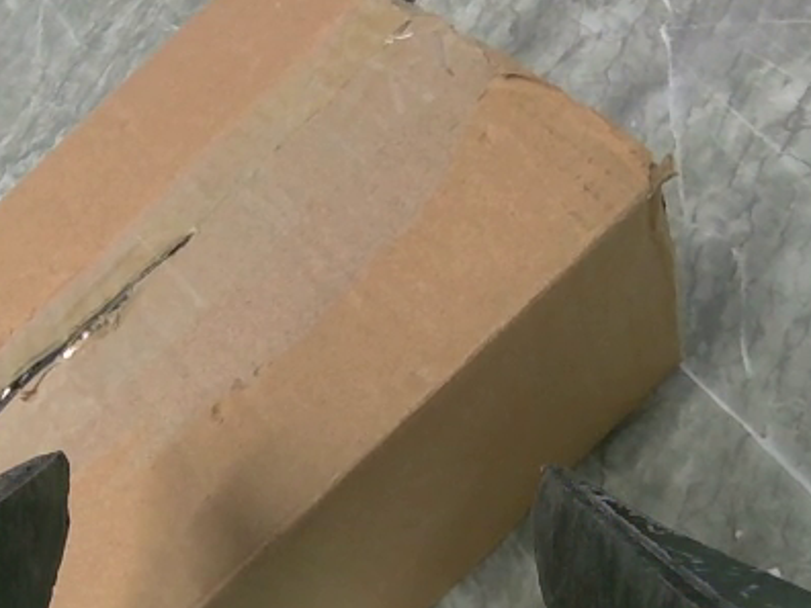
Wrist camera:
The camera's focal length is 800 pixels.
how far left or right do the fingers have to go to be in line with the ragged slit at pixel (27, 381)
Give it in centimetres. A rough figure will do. 8 centimetres left
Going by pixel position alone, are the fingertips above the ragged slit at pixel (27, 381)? no
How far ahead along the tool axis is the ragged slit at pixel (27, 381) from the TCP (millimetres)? 58 millimetres
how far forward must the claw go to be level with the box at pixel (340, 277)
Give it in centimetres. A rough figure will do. 6 centimetres
